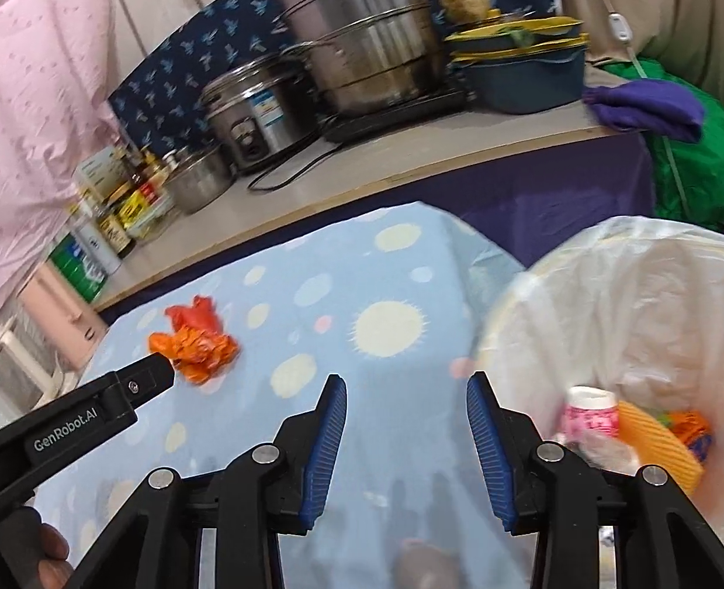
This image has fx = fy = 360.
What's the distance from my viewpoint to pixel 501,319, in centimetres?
around 22.9 centimetres

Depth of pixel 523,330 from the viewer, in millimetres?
around 240 millimetres

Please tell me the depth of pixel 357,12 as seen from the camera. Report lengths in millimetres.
around 489 millimetres

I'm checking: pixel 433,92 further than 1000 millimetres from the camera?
nope

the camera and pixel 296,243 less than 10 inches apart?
nope

